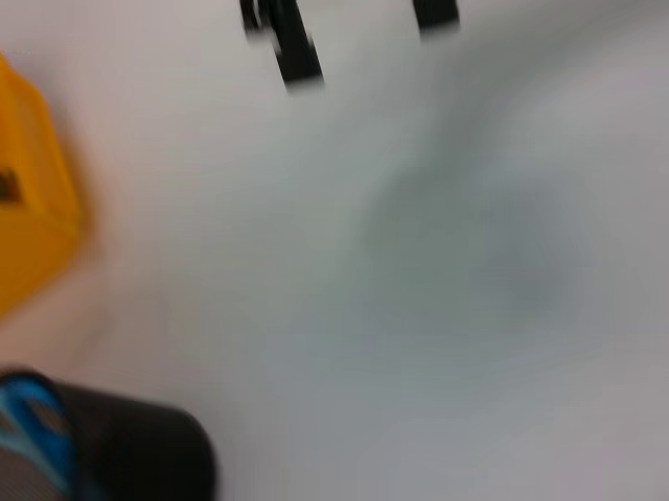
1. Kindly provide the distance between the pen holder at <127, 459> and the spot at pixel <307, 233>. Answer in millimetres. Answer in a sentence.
From the pen holder at <127, 459> to the spot at pixel <307, 233> it is 146mm.
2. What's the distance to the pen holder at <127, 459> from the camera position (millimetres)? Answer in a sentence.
Measured from the camera, the pen holder at <127, 459> is 271mm away.
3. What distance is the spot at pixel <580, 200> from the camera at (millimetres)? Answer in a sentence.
The estimated depth of the spot at pixel <580, 200> from the camera is 296mm.
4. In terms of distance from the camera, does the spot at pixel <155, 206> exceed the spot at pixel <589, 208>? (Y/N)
Y.
